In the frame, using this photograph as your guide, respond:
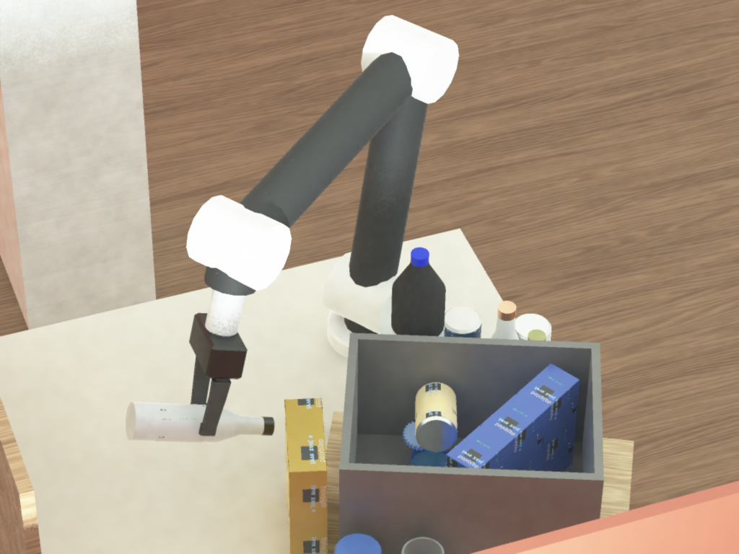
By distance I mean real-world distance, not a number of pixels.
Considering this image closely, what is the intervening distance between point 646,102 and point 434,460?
1989 mm

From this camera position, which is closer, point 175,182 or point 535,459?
point 535,459

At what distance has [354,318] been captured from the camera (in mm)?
4212

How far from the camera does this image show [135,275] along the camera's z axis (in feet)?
16.990

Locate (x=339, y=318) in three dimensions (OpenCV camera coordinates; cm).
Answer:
(-5.2, 7.1, 428.2)

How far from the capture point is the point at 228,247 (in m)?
3.725

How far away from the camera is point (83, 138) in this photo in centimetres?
489.4

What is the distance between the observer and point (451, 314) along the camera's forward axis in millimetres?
4164

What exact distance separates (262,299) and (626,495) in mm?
762

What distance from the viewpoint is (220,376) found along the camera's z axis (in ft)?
12.485

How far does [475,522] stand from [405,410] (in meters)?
0.314

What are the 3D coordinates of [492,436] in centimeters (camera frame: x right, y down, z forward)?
(19.0, 24.7, 384.9)

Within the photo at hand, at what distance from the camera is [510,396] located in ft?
13.268

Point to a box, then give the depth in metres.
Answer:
[306,476], 3.777 metres

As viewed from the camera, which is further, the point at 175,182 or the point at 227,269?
the point at 175,182

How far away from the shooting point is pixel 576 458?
4.083m

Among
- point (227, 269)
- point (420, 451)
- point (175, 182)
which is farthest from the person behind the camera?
point (175, 182)

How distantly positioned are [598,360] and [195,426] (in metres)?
0.645
